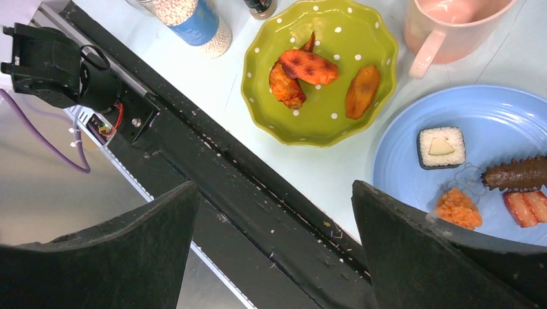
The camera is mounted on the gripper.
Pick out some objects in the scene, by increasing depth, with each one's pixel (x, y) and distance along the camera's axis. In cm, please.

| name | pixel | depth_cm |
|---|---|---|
| pink mug | [438, 31] | 25.1 |
| brown sea cucumber | [529, 174] | 25.7 |
| orange minced food | [455, 206] | 25.9 |
| red meat slice | [516, 203] | 26.6 |
| sushi roll | [443, 147] | 28.2 |
| blue plate | [498, 125] | 28.5 |
| roasted sweet potato slice | [362, 90] | 31.8 |
| jar with blue label | [195, 22] | 33.9 |
| green polka dot plate | [353, 35] | 34.4 |

